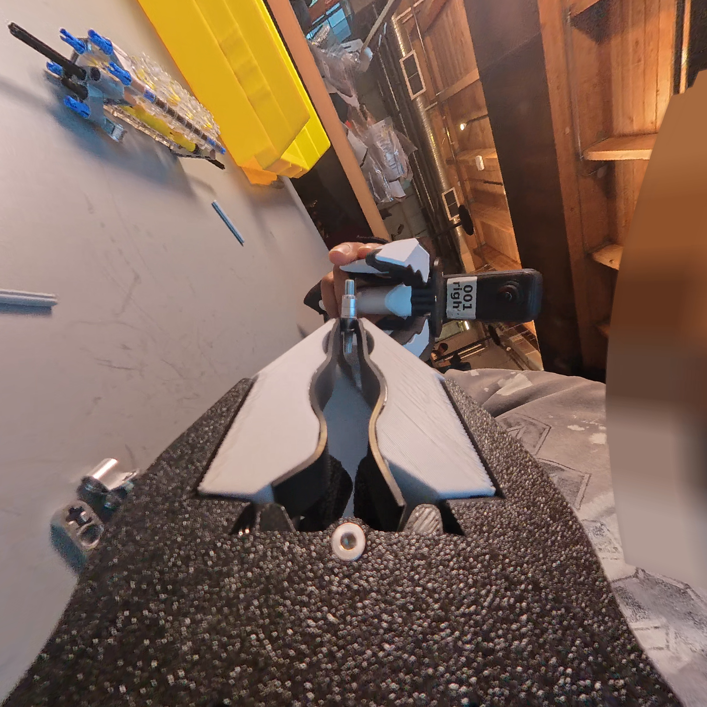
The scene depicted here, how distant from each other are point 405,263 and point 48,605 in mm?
189

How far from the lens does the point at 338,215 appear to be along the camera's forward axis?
0.67m

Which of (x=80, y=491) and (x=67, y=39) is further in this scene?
(x=67, y=39)

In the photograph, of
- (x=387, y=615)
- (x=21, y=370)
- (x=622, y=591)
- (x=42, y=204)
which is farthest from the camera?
(x=622, y=591)

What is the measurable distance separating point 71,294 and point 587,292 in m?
5.18

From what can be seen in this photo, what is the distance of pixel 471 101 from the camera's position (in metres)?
4.84

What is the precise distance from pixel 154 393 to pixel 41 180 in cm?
10.1

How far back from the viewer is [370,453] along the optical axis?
7.5 cm

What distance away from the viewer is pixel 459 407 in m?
0.09

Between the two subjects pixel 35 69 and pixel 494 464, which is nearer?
pixel 494 464

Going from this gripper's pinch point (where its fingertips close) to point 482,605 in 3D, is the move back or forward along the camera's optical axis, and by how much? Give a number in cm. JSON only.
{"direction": "back", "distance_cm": 10.8}

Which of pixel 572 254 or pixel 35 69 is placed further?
pixel 572 254

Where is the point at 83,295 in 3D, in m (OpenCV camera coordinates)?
(-0.111, -0.024, 0.122)

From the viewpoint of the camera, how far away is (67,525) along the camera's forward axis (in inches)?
3.38

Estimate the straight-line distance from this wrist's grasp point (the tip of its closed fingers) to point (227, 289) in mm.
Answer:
124

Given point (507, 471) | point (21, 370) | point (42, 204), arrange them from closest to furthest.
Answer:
point (507, 471) < point (21, 370) < point (42, 204)

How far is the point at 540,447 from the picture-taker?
325 mm

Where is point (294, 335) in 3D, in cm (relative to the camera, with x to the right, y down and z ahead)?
(-6.1, -1.9, 30.5)

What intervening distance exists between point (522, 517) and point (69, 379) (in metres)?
0.14

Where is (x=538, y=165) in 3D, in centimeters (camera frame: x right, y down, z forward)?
(217.2, -220.7, 347.5)

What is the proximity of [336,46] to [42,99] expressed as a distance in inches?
27.22

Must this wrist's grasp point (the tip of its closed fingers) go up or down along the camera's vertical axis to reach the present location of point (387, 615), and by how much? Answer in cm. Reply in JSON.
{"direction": "down", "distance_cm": 5.3}

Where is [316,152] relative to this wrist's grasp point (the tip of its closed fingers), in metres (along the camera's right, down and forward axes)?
(-0.062, -0.323, 0.346)

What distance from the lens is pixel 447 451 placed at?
73 millimetres

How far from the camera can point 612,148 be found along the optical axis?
2.97 meters

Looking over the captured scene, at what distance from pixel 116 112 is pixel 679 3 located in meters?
3.39

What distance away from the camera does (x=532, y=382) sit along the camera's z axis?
42.8 cm
